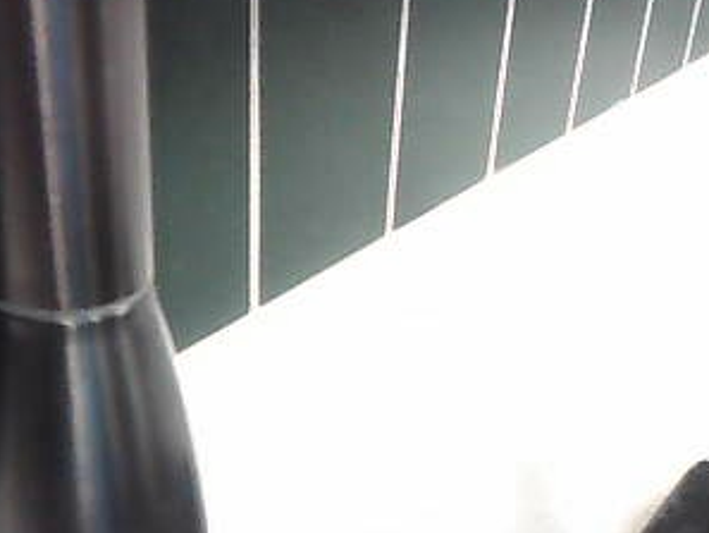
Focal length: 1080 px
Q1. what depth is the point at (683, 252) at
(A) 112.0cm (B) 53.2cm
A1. B

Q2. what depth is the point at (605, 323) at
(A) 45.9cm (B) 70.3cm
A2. A

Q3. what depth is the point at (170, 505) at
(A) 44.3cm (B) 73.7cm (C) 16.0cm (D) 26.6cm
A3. C

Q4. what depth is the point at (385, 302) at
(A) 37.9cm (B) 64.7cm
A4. A

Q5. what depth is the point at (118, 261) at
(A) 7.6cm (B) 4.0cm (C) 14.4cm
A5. C

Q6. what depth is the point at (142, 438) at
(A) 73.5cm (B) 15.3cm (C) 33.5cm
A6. B

